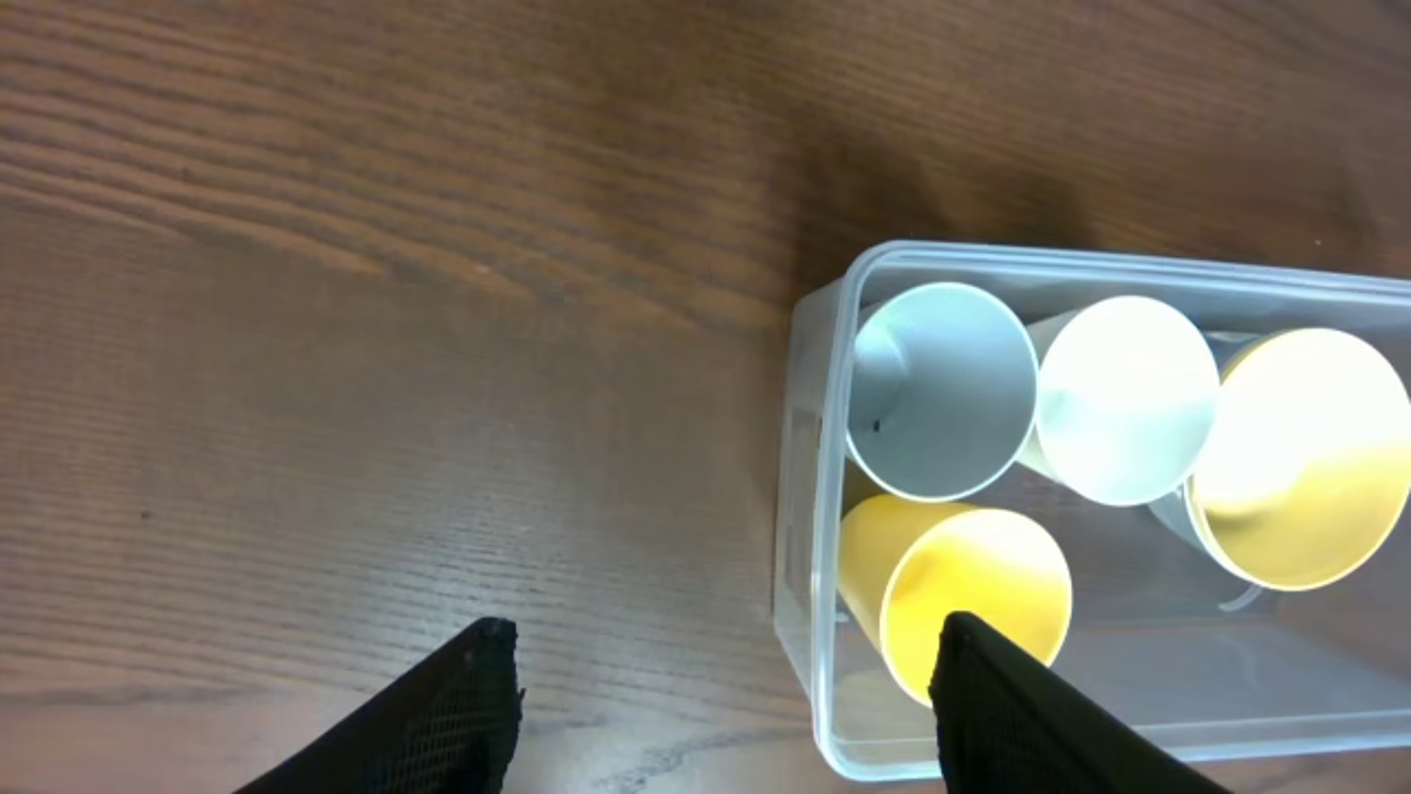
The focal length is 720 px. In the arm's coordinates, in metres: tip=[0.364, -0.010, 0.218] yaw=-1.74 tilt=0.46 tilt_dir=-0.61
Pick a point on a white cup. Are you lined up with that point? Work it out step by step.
White cup: pixel (942, 404)
Where the gripper would land: (604, 449)
Error right in the image ≈ 0.142 m
Error up in the image ≈ 0.022 m
Image right, in the arm's axes = (cos(yaw), sin(yaw)) = (cos(-1.74), sin(-1.74)) = (-0.168, -0.986)
Image up, in the arm's axes = (-sin(yaw), cos(yaw)) = (0.986, -0.168)
Move = error right * image right + error up * image up = 0.142 * (-0.168, -0.986) + 0.022 * (0.986, -0.168) = (-0.002, -0.144) m
New position = tip + move = (0.364, -0.010) + (-0.002, -0.144) = (0.362, -0.154) m
Length of the move = sqrt((-0.002)^2 + (-0.144)^2) = 0.144 m
Lined up (within 0.02 m)? 0.144 >= 0.02, so no
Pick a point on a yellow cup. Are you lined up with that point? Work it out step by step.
Yellow cup: pixel (1301, 481)
Where the gripper would land: (604, 449)
Error right in the image ≈ 0.339 m
Error up in the image ≈ -0.017 m
Image right, in the arm's axes = (cos(yaw), sin(yaw)) = (cos(-1.74), sin(-1.74)) = (-0.168, -0.986)
Image up, in the arm's axes = (-sin(yaw), cos(yaw)) = (0.986, -0.168)
Move = error right * image right + error up * image up = 0.339 * (-0.168, -0.986) + (-0.017) * (0.986, -0.168) = (-0.074, -0.331) m
New position = tip + move = (0.364, -0.010) + (-0.074, -0.331) = (0.290, -0.341) m
Length of the move = sqrt((-0.074)^2 + (-0.331)^2) = 0.339 m
Lined up (within 0.02 m)? 0.339 >= 0.02, so no
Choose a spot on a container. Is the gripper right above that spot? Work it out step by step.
Container: pixel (1246, 673)
Where the gripper would land: (604, 449)
Error right in the image ≈ 0.328 m
Error up in the image ≈ -0.120 m
Image right, in the arm's axes = (cos(yaw), sin(yaw)) = (cos(-1.74), sin(-1.74)) = (-0.168, -0.986)
Image up, in the arm's axes = (-sin(yaw), cos(yaw)) = (0.986, -0.168)
Move = error right * image right + error up * image up = 0.328 * (-0.168, -0.986) + (-0.120) * (0.986, -0.168) = (-0.173, -0.303) m
New position = tip + move = (0.364, -0.010) + (-0.173, -0.303) = (0.191, -0.313) m
Length of the move = sqrt((-0.173)^2 + (-0.303)^2) = 0.349 m
Lined up (within 0.02 m)? 0.349 >= 0.02, so no
